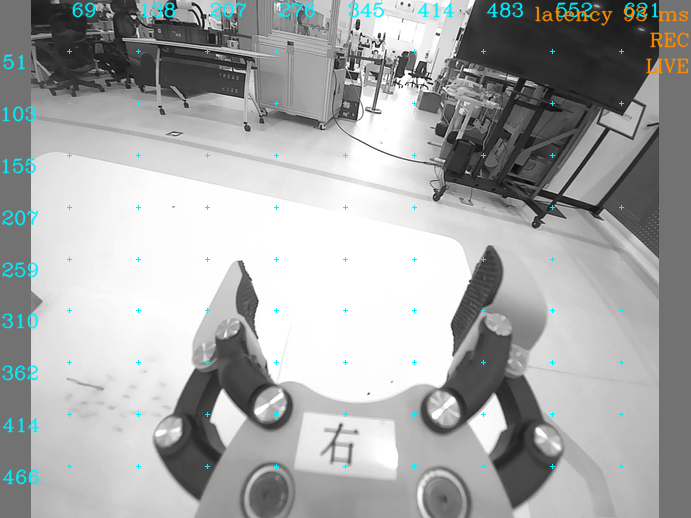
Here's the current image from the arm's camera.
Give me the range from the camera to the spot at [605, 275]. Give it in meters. 1.65 m
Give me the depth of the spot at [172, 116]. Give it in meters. 2.52 m
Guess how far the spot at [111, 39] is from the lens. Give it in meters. 2.82 m
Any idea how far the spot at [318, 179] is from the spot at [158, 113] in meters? 2.22 m
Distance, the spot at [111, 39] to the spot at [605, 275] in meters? 6.25 m
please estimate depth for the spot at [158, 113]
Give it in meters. 2.54 m
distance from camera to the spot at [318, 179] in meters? 2.04 m
